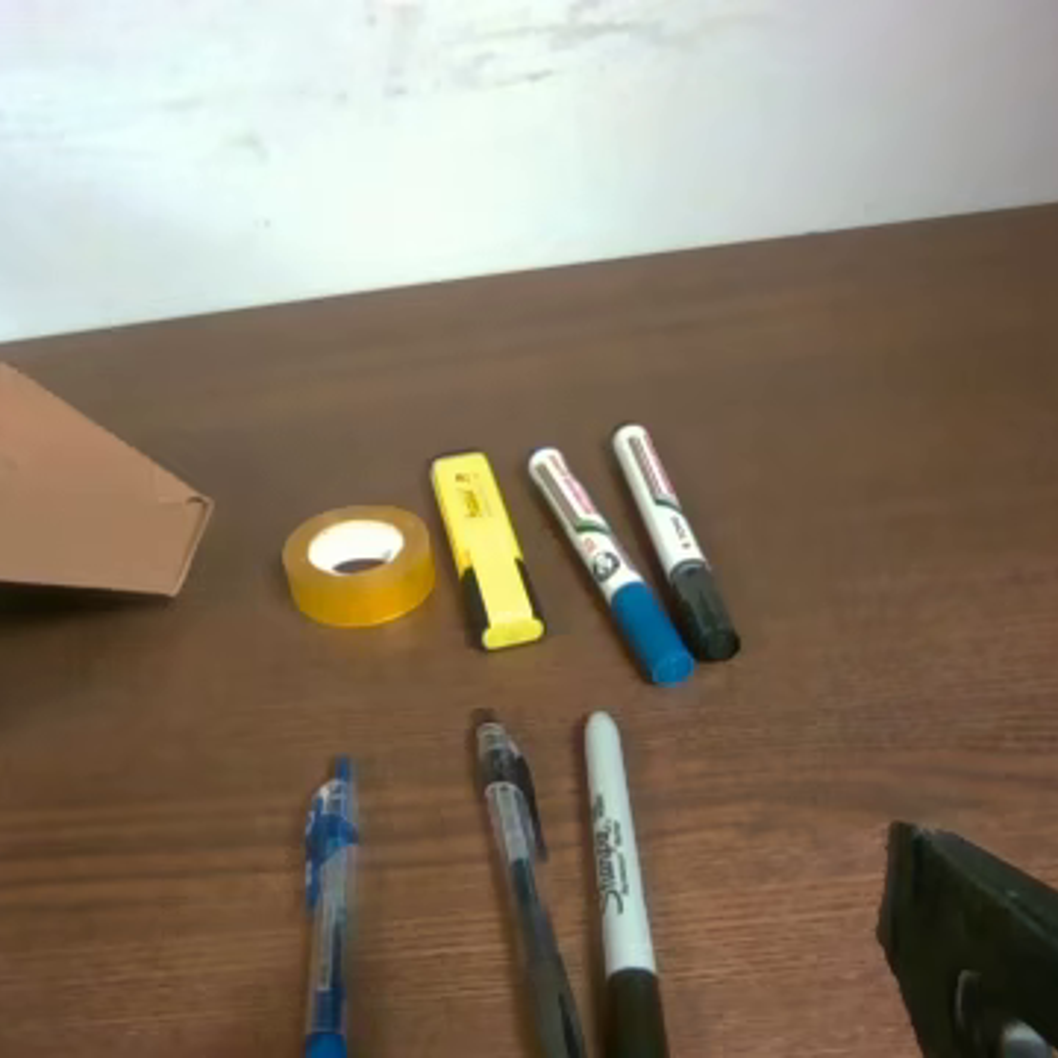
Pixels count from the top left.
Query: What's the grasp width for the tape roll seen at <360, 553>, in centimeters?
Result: 5.7 cm
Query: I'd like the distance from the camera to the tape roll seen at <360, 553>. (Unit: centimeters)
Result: 37.6 cm
